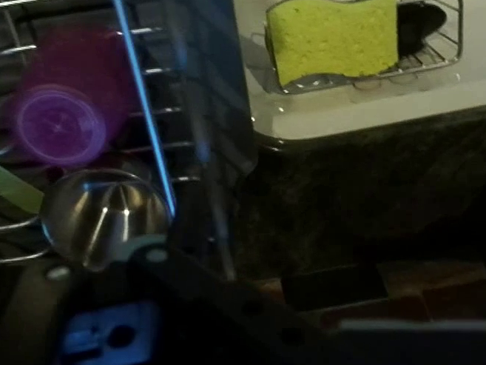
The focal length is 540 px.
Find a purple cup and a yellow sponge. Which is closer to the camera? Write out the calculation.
Purple cup: at (73, 102), depth: about 30.3 cm
Yellow sponge: at (333, 38), depth: about 49.3 cm
Compare the depths: 30.3 < 49.3
Closer: purple cup
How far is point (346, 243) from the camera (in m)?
0.544
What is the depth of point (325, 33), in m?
0.489
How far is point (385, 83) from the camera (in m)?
0.536
